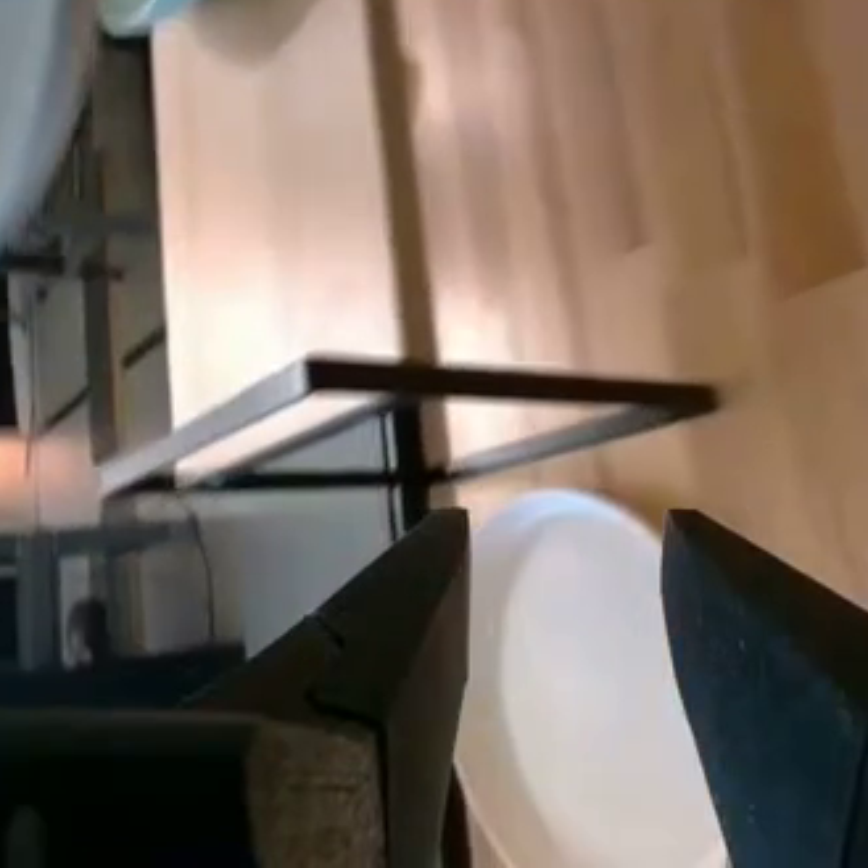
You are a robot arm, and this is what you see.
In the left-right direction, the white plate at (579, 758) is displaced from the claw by 2.7 cm to the right.
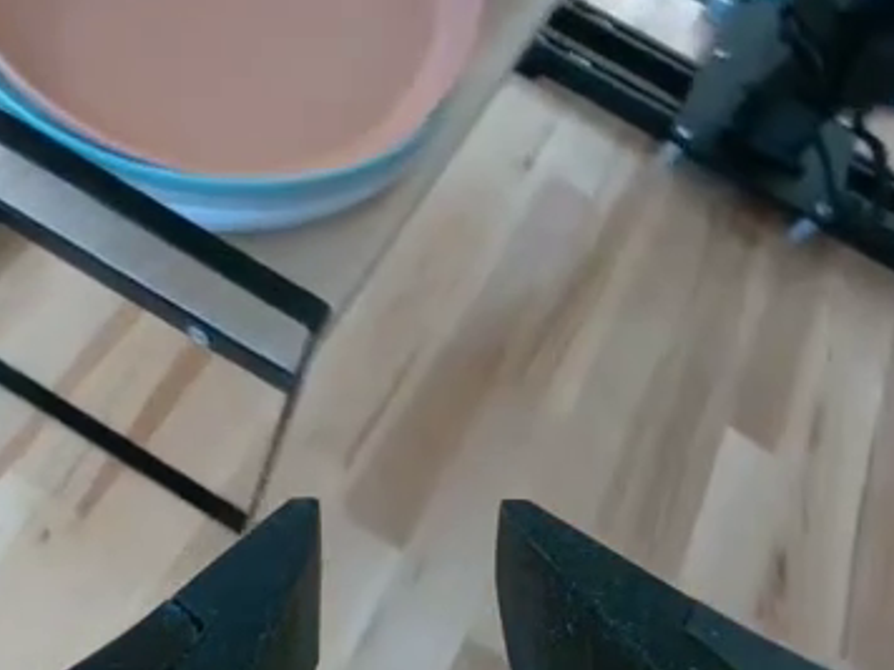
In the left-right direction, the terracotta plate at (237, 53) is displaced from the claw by 4.8 cm to the left.
